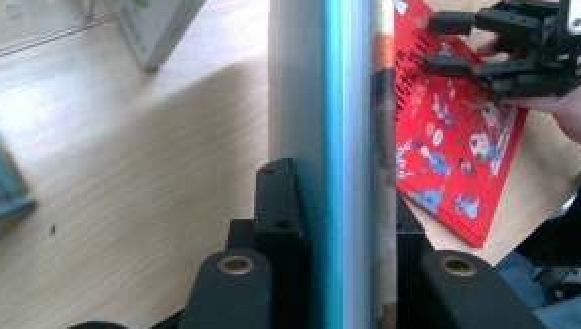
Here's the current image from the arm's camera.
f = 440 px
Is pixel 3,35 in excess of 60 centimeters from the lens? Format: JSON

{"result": false}

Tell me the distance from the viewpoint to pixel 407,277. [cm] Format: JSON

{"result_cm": 8.1}

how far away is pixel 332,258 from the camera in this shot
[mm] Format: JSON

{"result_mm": 70}

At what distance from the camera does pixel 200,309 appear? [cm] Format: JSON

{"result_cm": 6.2}

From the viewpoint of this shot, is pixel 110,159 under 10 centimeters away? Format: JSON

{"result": false}

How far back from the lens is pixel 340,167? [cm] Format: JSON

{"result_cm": 7.0}

